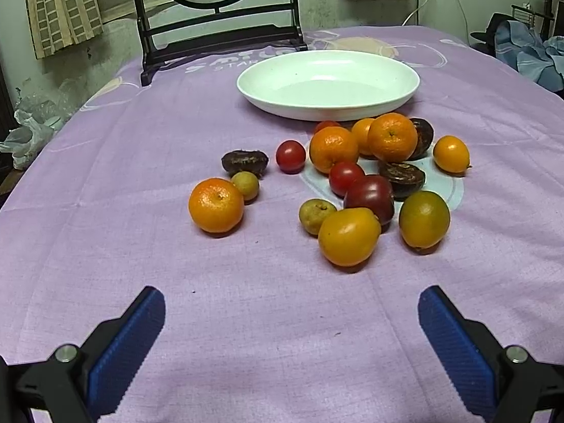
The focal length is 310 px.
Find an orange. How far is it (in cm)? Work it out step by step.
Pixel: (215, 203)
Endpoints: (188, 205), (243, 205)
Size in the image = 243 - 188 = 55 px
True size ~ 4.2 cm
Depth = focal length * true size / size in the image = 310 * 4.2 / 55 = 23.7 cm
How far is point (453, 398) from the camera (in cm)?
12.3
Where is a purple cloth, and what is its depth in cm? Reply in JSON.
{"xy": [291, 400], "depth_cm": 13.8}
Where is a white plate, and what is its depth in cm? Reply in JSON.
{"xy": [311, 85], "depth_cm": 45.5}
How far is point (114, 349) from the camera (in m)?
0.069
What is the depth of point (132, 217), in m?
0.261
